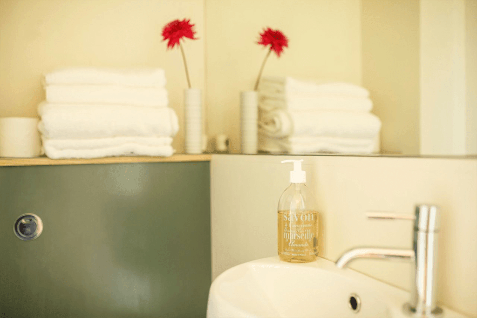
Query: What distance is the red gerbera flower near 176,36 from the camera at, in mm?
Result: 1469
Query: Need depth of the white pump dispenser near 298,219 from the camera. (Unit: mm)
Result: 1038
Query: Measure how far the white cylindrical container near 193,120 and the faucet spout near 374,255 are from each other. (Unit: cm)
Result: 81.1
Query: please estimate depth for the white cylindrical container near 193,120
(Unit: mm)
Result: 1501
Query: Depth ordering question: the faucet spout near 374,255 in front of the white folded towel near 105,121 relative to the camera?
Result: Yes.
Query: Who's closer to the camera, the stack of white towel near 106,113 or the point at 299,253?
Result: point at 299,253
